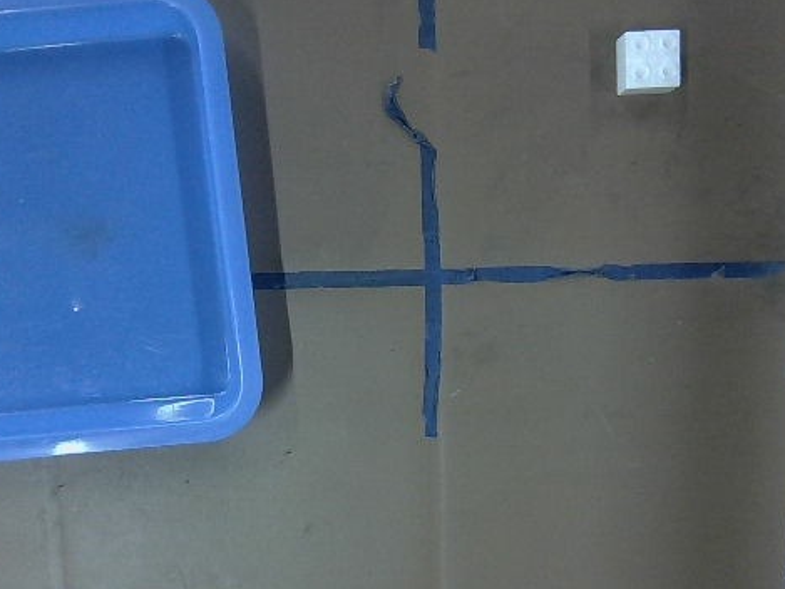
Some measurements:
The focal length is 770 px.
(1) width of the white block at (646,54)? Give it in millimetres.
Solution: 36 mm
